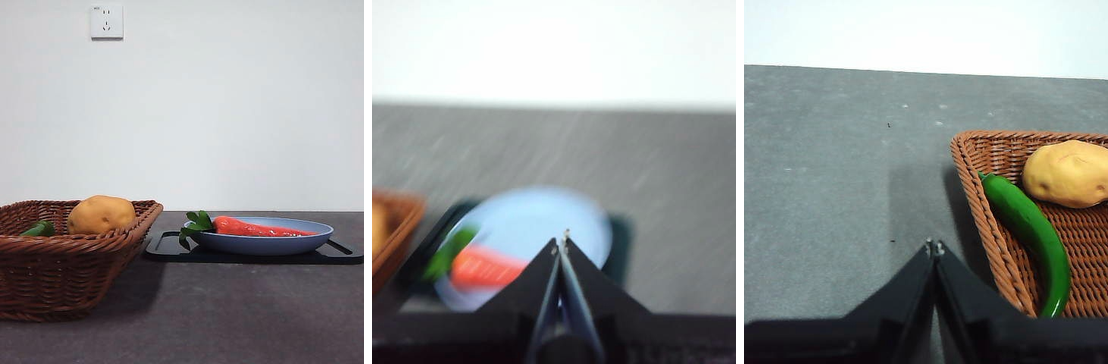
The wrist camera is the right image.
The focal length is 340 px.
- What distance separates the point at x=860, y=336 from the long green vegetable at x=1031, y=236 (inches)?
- 9.5 in
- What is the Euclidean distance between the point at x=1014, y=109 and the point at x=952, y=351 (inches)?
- 22.0 in
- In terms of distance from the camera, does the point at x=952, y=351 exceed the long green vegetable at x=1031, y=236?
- nope
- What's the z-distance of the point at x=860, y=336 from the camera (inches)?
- 2.1 in
